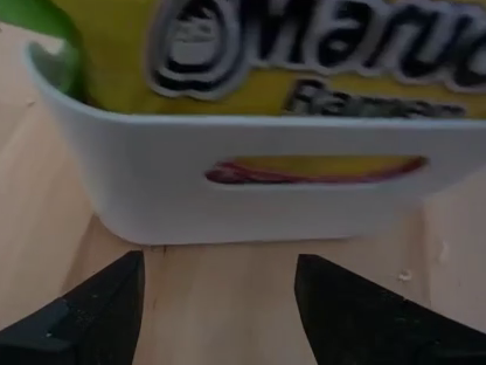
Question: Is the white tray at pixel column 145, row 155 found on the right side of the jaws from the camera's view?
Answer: nope

